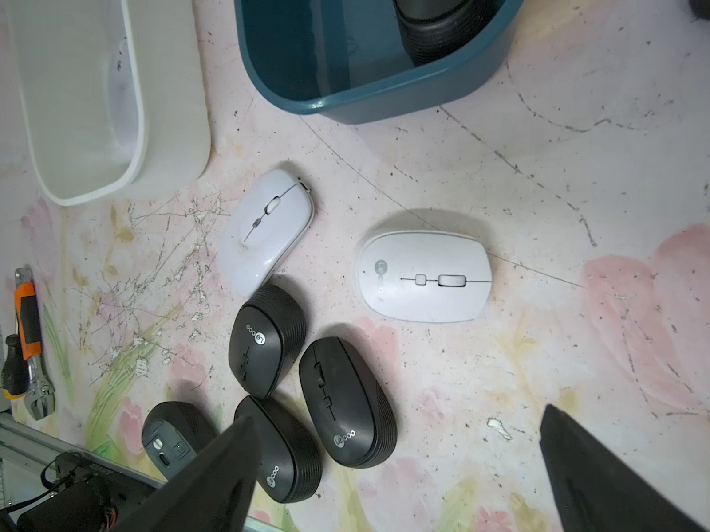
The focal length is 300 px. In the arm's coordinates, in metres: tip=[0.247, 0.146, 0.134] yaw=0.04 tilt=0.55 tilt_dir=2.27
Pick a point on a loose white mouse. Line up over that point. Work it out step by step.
Loose white mouse: at (422, 277)
Where the gripper would land: (460, 331)
Error right in the image ~ -0.020 m
Error up in the image ~ 0.038 m
Image right, in the arm's axes = (cos(yaw), sin(yaw)) = (cos(0.04), sin(0.04)) = (0.999, 0.040)
Image up, in the arm's axes = (-sin(yaw), cos(yaw)) = (-0.040, 0.999)
Move = error right * image right + error up * image up = -0.020 * (0.999, 0.040) + 0.038 * (-0.040, 0.999) = (-0.022, 0.037) m
New position = tip + move = (0.247, 0.146) + (-0.022, 0.037) = (0.225, 0.183) m
Length of the move = sqrt((-0.022)**2 + 0.037**2) = 0.043 m
Lined up to begin with (within 0.02 m)? 0.043 >= 0.02, so no
